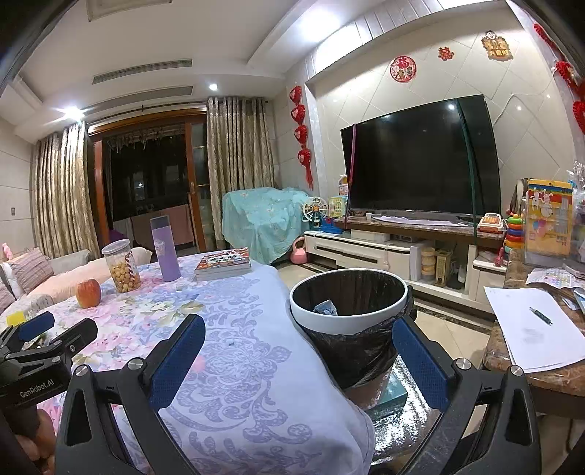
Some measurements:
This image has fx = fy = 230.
Looking at this photo, what's the depth of the bin at (348, 297) in meters?
0.46 metres.
i need the depth for point (456, 143)
Measure in meters.
0.92 metres.
As seen in the photo, which lies farther from the camera: point (335, 265) or point (203, 148)?
Point (203, 148).
Seen from the camera, which is farther off, point (405, 148) or point (259, 123)?
Point (259, 123).
Would point (215, 174) be more than 6 metres from the camera in this shot?
No.
In this picture, how far from the camera is point (104, 236) in meters?
2.14 metres.
Kindly provide the distance between point (259, 123) and the bin at (348, 297). Measure in meters.
3.10 metres.
